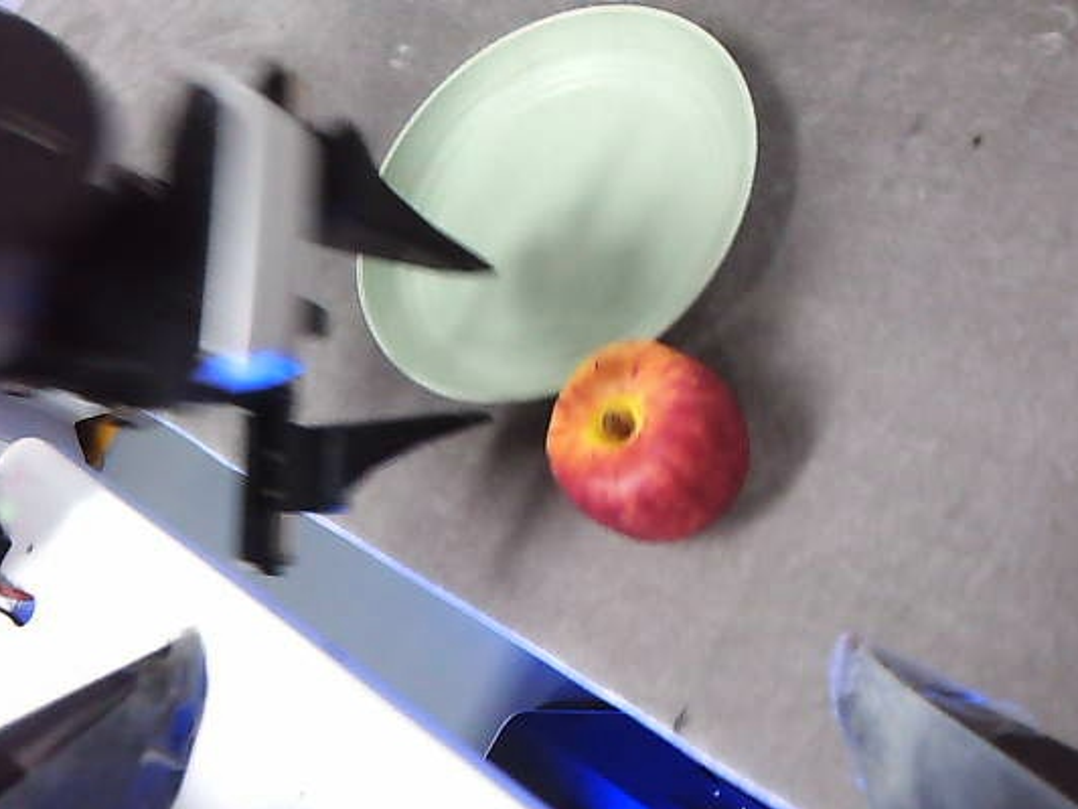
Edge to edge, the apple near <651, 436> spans 72 millimetres.
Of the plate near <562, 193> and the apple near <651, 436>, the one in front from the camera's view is the apple.
